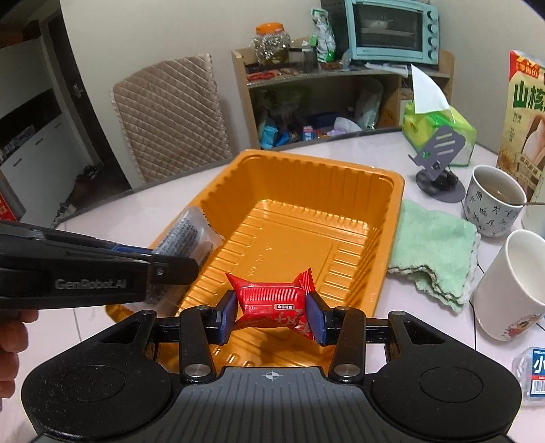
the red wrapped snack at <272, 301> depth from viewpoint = 0.14 m
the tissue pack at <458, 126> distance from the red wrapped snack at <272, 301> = 0.41 m
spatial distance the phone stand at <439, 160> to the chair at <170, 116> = 0.94 m
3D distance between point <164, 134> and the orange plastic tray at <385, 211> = 0.96 m
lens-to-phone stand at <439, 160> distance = 0.29 m
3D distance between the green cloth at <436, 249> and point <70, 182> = 3.04 m
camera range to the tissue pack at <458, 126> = 0.31 m
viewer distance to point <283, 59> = 0.83 m
